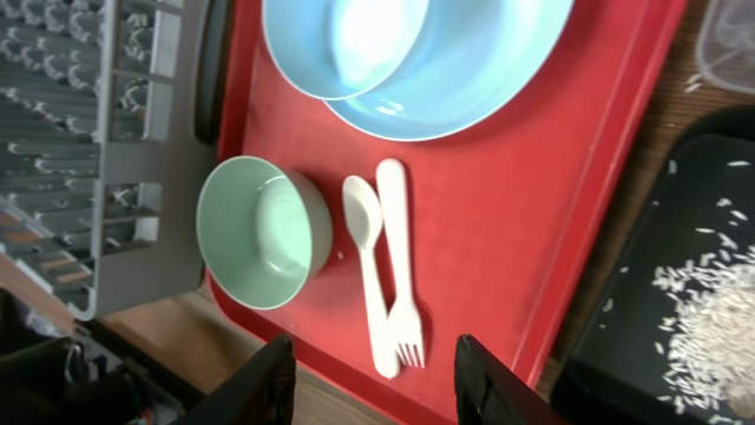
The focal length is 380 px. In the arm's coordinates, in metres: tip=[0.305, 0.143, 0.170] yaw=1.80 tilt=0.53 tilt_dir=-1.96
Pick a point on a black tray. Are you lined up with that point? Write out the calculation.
Black tray: at (609, 387)
Where the gripper would land: (491, 233)
Gap right in the picture ≈ 0.075 m
Gap up in the picture ≈ -0.091 m
Picture right, in the arm's axes = (cos(yaw), sin(yaw)) = (cos(1.80), sin(1.80)) = (-0.227, 0.974)
Picture up, in the arm's axes = (-sin(yaw), cos(yaw)) = (-0.974, -0.227)
Move = gap right * picture right + gap up * picture up = 0.075 * (-0.227, 0.974) + (-0.091) * (-0.974, -0.227) = (0.072, 0.094) m
Goal = tip + move = (0.305, 0.143) + (0.072, 0.094) = (0.377, 0.237) m
Length of the move = sqrt(0.072^2 + 0.094^2) = 0.118 m
Lined up (within 0.02 m)? 0.118 >= 0.02, so no
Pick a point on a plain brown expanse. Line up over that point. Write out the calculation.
Plain brown expanse: at (177, 328)
Where the gripper would land: (491, 233)
Gap right in the picture ≈ -0.345 m
Gap up in the picture ≈ -0.143 m
Picture right, in the arm's axes = (cos(yaw), sin(yaw)) = (cos(1.80), sin(1.80)) = (-0.227, 0.974)
Picture up, in the arm's axes = (-sin(yaw), cos(yaw)) = (-0.974, -0.227)
Move = gap right * picture right + gap up * picture up = -0.345 * (-0.227, 0.974) + (-0.143) * (-0.974, -0.227) = (0.218, -0.304) m
Goal = tip + move = (0.305, 0.143) + (0.218, -0.304) = (0.523, -0.161) m
Length of the move = sqrt(0.218^2 + (-0.304)^2) = 0.374 m
Lined up before moving (within 0.02 m)? 0.374 >= 0.02, so no
